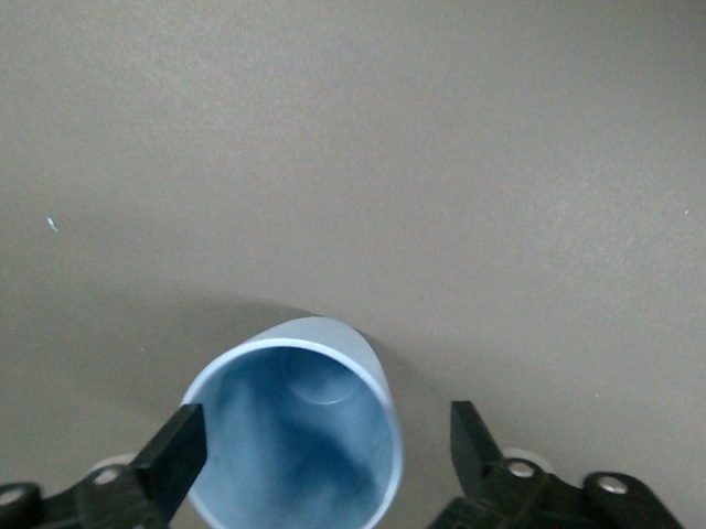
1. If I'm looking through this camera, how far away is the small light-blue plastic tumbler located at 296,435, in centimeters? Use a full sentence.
The small light-blue plastic tumbler located at 296,435 appears at a camera distance of 21.2 centimeters.
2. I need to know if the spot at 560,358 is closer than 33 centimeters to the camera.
yes
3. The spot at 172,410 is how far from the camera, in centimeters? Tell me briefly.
The spot at 172,410 is at a depth of 25.2 centimeters.
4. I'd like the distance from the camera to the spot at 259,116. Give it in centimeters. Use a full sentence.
The distance from the camera to the spot at 259,116 is 23.6 centimeters.
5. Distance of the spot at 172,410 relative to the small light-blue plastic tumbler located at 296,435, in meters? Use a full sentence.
As the crow flies, the small light-blue plastic tumbler located at 296,435 to the spot at 172,410 is 0.089 meters.
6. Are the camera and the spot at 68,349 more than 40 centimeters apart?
no
